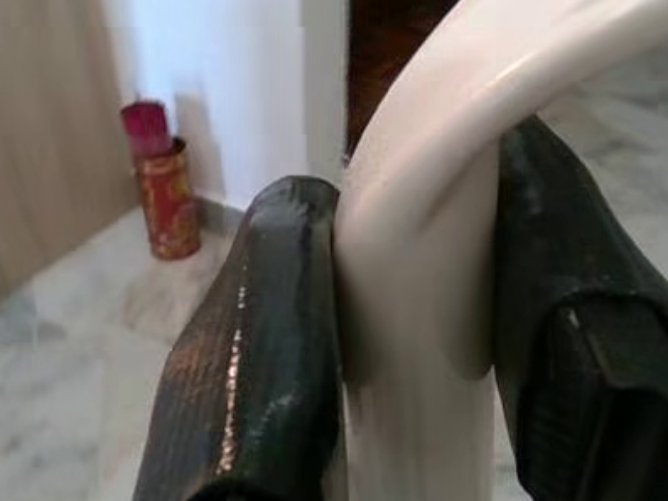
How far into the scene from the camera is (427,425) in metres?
0.088

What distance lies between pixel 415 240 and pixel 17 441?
1082 mm

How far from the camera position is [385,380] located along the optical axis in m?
0.083

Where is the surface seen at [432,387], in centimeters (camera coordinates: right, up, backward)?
(1.2, -1.6, -8.3)

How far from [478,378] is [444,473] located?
20 mm

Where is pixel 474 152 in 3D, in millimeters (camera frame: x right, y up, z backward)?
(13, 9, -62)

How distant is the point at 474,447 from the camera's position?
0.318ft

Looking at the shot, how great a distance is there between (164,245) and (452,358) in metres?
1.270

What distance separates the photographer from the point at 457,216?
0.222ft

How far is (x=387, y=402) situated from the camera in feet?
0.278

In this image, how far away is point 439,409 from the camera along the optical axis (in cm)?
8.6

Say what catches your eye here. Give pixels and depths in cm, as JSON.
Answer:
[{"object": "dustpan handle", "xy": [424, 319], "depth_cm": 7.6}]

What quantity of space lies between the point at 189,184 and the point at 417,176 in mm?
1252

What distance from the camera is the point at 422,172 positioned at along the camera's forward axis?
0.063 metres

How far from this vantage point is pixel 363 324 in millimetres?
78
